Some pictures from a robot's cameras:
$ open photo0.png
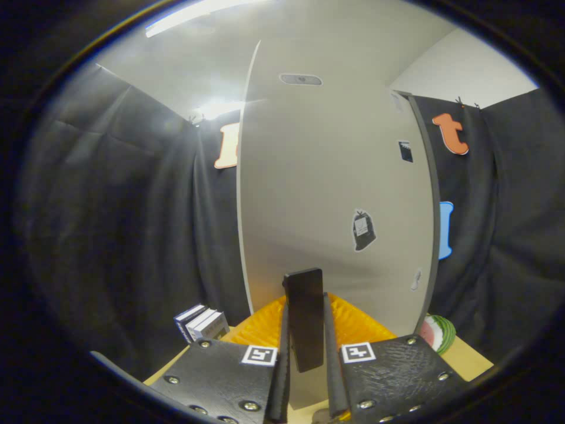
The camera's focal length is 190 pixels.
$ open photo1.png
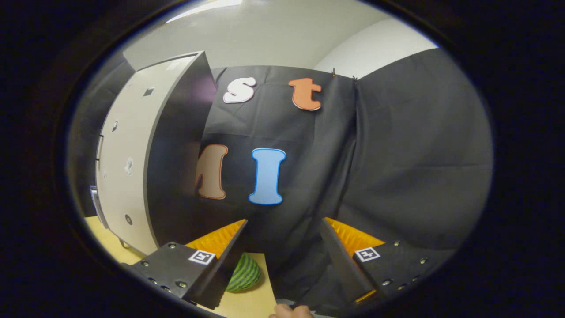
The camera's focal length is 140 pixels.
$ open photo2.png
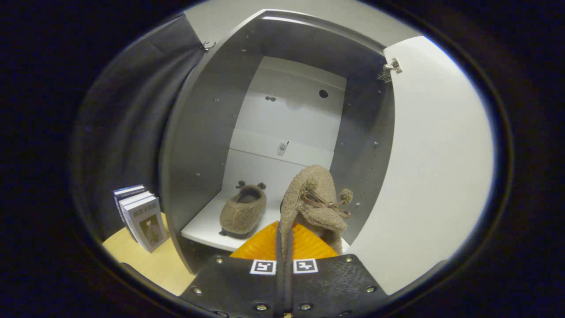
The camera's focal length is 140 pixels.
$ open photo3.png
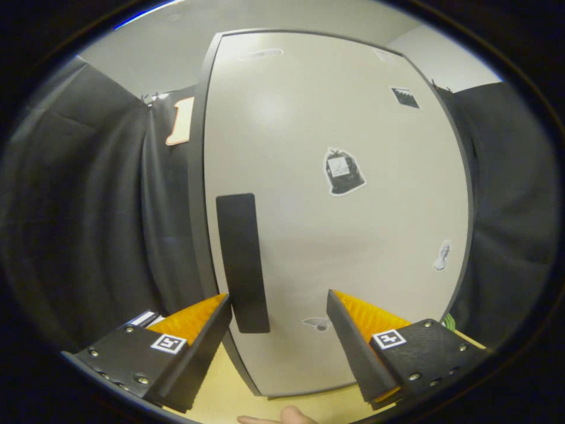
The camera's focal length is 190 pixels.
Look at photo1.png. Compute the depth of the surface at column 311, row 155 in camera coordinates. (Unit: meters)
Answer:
Approximately 0.724 m
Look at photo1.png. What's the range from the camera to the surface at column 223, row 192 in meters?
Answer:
Approximately 0.687 m
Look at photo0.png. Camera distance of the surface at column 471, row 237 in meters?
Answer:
Approximately 0.589 m
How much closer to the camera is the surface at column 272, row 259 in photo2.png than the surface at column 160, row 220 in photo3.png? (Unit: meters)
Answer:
0.584 m
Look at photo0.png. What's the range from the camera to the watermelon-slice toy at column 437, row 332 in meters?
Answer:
Approximately 0.359 m
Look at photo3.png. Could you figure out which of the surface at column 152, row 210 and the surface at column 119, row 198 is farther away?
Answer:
The surface at column 152, row 210
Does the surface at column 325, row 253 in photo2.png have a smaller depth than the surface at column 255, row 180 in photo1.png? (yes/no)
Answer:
Yes
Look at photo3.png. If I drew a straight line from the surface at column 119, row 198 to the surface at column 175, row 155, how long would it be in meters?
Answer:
Approximately 0.316 m
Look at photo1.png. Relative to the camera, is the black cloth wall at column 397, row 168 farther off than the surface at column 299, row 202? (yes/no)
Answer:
No
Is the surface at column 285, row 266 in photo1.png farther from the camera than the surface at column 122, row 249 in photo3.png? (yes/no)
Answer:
Yes
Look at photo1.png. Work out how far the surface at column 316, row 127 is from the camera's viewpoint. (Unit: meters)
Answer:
Approximately 0.735 m
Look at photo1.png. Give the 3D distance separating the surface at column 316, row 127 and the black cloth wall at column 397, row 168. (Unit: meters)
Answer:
Approximately 0.469 m
